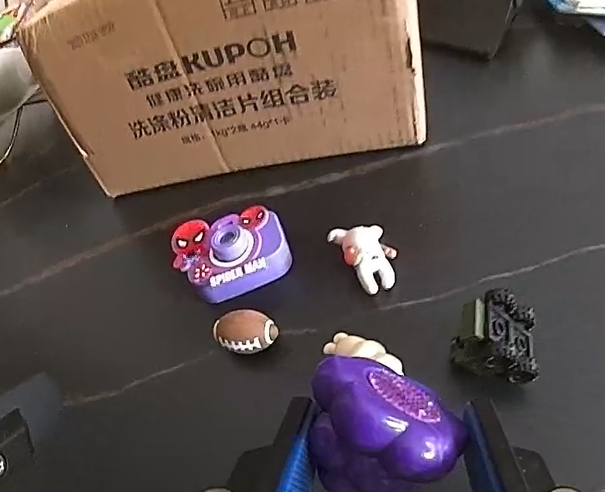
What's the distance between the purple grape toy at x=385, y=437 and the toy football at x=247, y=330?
13.1cm
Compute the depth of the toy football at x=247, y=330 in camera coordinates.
21.4cm
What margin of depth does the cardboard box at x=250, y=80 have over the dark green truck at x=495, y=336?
9.6cm
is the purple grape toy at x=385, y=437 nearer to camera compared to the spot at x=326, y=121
yes
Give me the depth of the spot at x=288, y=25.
23.2cm
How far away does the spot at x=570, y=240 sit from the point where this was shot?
21.6cm
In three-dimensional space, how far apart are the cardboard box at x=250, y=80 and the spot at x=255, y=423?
18.2cm
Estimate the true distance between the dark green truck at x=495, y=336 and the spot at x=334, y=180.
15.4cm
